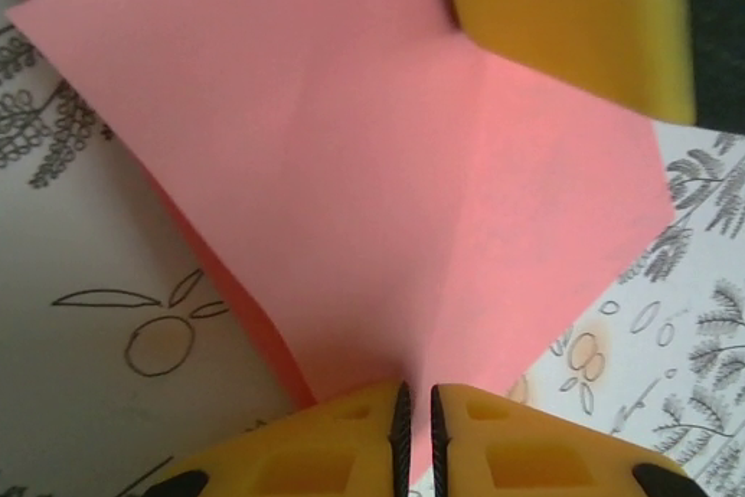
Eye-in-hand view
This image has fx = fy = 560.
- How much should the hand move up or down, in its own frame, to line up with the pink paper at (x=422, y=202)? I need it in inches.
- It's 1.2 inches up.
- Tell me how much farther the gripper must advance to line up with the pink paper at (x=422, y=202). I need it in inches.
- Estimated 0.6 inches.
